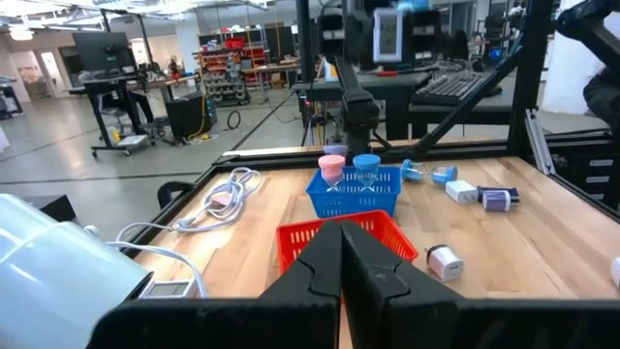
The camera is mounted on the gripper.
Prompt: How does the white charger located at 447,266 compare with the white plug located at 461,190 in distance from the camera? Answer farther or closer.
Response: closer

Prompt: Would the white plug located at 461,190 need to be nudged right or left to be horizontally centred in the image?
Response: left

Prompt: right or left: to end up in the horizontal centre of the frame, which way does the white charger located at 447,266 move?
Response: left

